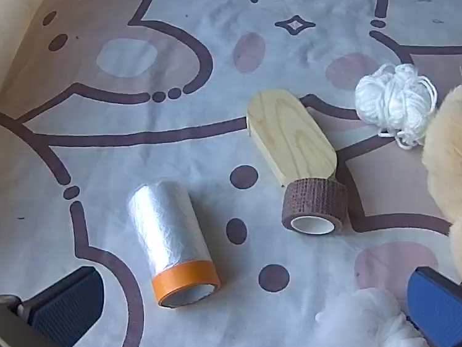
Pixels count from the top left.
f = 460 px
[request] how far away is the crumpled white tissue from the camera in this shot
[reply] Roughly 262 millimeters
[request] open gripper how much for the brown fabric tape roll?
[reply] Roughly 43 millimeters
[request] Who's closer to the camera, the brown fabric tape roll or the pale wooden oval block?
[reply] The brown fabric tape roll
